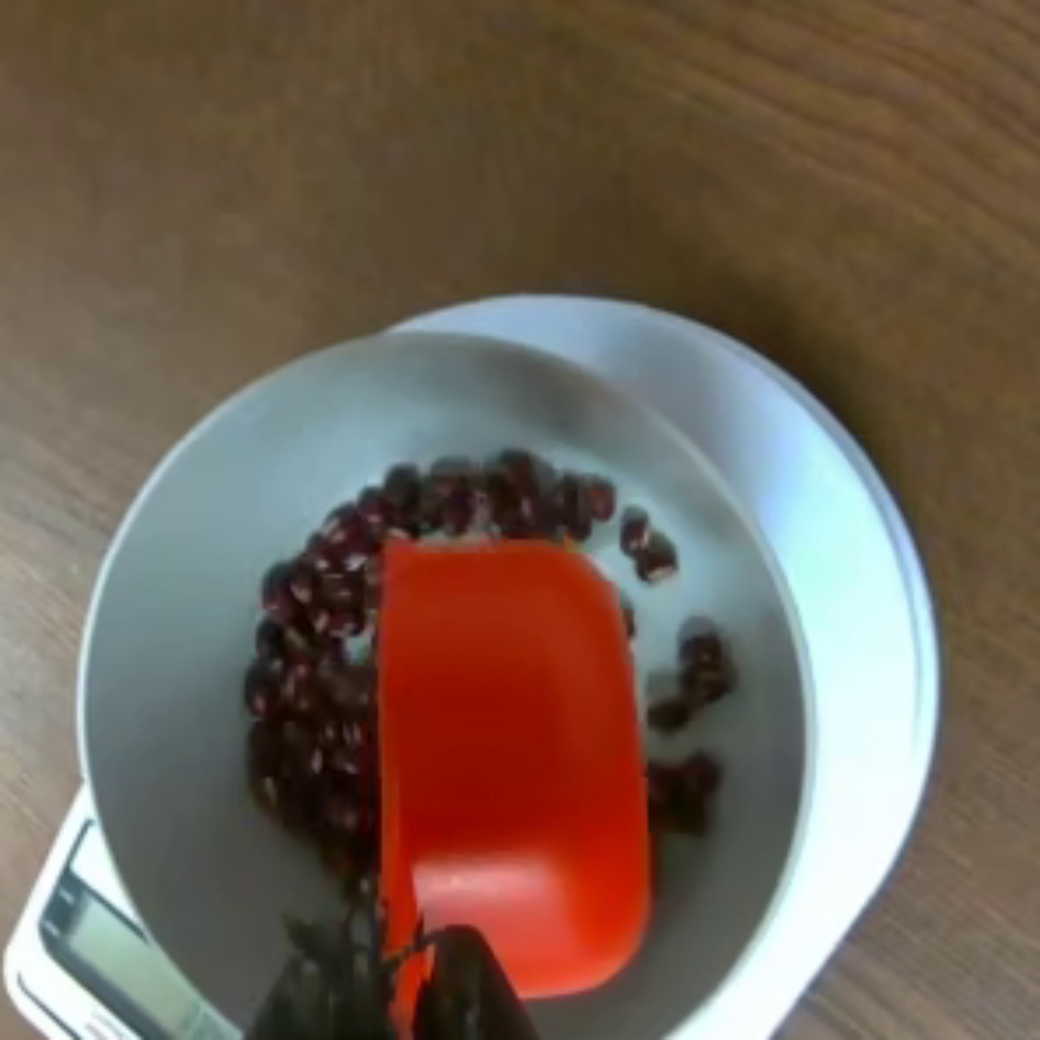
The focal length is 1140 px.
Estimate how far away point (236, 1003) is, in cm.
18.6
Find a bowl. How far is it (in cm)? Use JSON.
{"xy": [397, 397], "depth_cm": 19.6}
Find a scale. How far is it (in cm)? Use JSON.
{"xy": [92, 982], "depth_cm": 27.4}
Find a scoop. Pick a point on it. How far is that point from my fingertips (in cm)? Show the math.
Where the fingertips would meet: at (411, 982), depth ≈ 9.5 cm
Scoop: at (505, 667), depth ≈ 13.2 cm
Forward = object depth - fingertip depth = 13.2 - 9.5 = 3.7 cm
Right of the fingertips ≈ 1.1 cm
Down from the fingertips ≈ -2.3 cm
Distance = √(forward² + right² + down²) = √(3.7² + 1.1² + (-2.3)²) = 4.5 cm
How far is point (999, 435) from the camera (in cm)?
22.5
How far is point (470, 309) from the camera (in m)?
0.22
